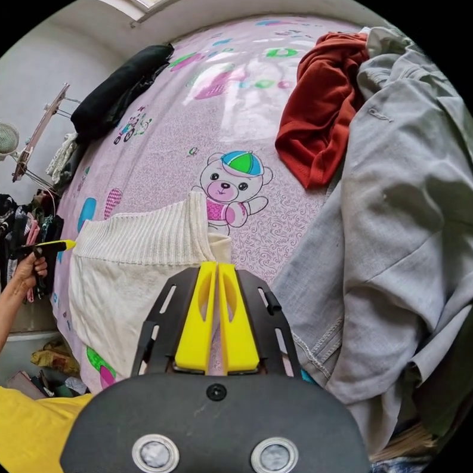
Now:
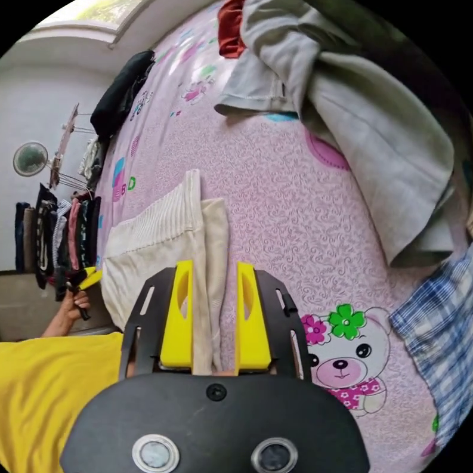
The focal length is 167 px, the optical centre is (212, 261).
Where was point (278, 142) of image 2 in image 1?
hidden
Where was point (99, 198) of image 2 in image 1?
[61, 221]
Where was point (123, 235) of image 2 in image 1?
[94, 340]
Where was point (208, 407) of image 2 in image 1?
on the gripper
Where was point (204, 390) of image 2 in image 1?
on the gripper
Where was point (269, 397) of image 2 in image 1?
on the gripper
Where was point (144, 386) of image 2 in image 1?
on the gripper
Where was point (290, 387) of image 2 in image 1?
on the gripper
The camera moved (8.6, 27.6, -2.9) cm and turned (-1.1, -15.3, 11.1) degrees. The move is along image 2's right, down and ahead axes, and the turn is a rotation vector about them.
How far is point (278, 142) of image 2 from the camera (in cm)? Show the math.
In image 1: hidden, so can't triangulate
Depth by eye ≈ 15.2 cm
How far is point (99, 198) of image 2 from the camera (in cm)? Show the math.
In image 1: (61, 221)
Lens distortion: too large to triangulate
Depth by eye ≈ 77.4 cm
